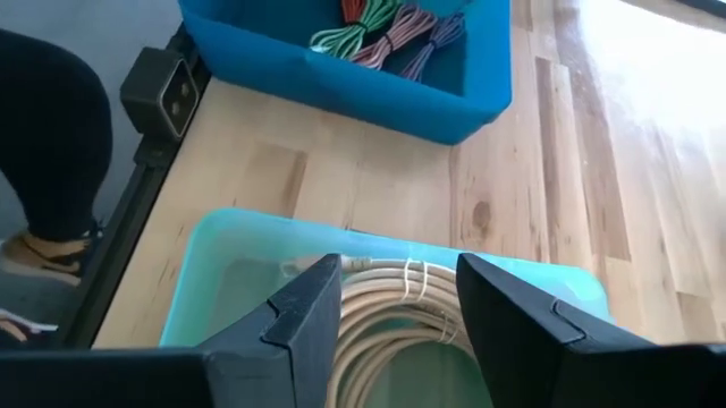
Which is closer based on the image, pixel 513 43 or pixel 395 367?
pixel 395 367

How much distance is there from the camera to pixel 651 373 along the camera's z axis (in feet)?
0.14

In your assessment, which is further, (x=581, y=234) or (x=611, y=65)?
(x=611, y=65)

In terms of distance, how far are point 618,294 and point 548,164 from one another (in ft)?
0.44

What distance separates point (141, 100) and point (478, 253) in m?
0.26

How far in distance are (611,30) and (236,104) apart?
497 millimetres

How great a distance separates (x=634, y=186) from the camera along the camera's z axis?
38.1 centimetres

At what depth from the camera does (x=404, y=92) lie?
282mm

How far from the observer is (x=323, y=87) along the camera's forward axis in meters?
0.29

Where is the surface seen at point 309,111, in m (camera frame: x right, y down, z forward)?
(-0.054, -0.082, 0.320)

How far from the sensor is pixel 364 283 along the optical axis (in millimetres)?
215

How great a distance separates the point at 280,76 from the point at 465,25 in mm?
222

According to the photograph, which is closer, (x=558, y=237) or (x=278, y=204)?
(x=278, y=204)

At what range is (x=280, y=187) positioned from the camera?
11.26 inches

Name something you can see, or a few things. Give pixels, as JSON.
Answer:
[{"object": "white cable coil", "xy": [390, 305]}]

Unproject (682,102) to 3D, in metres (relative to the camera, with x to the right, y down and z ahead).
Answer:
(0.394, -0.130, 0.460)

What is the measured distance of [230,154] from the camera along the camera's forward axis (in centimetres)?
28.6

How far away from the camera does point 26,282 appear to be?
2.873 feet
